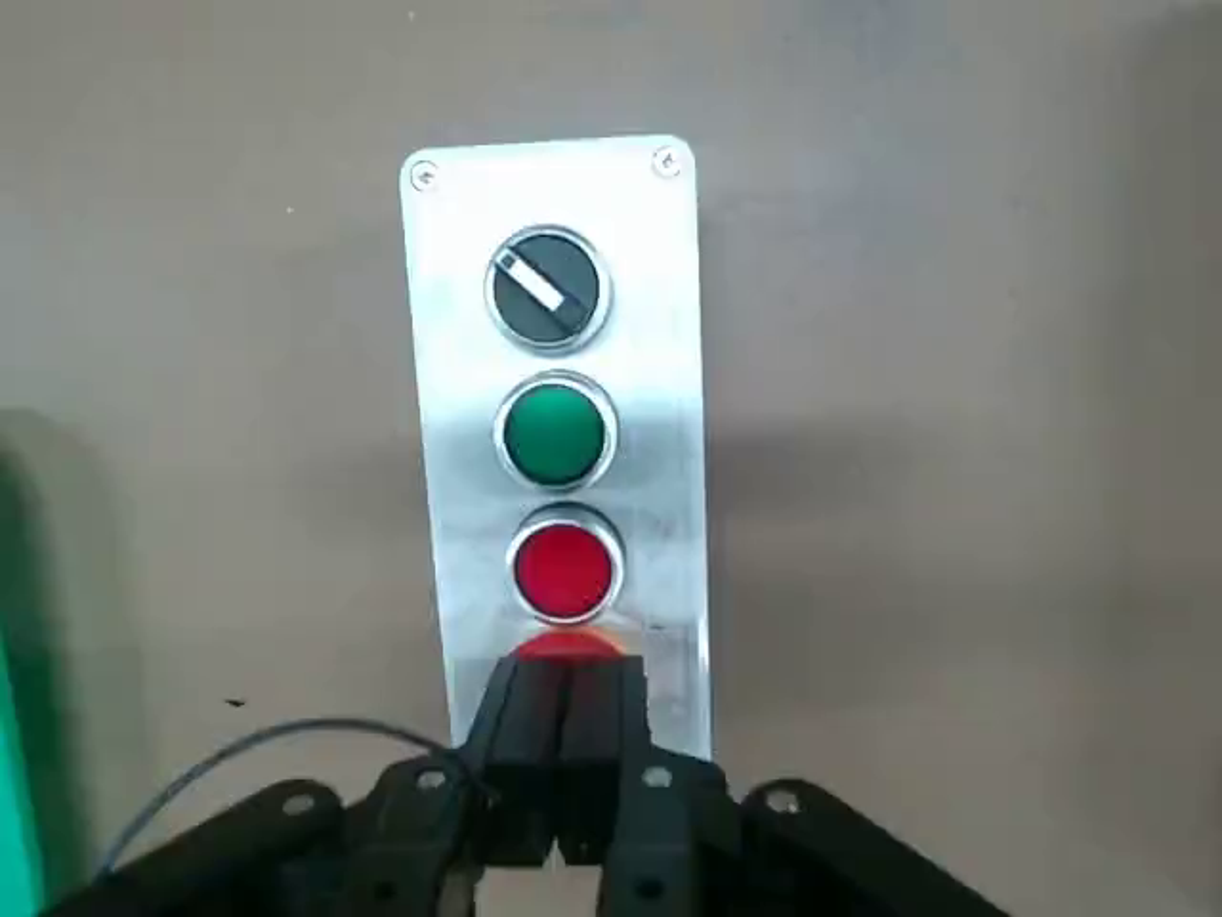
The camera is 24.9 centimetres above the table.
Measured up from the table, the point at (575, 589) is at 7.8 centimetres.
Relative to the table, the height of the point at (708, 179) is 0.0 centimetres.
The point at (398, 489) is 0.0 centimetres above the table.
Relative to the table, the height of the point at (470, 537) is 6.9 centimetres.
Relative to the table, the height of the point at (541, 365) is 6.9 centimetres.
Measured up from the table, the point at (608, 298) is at 7.3 centimetres.
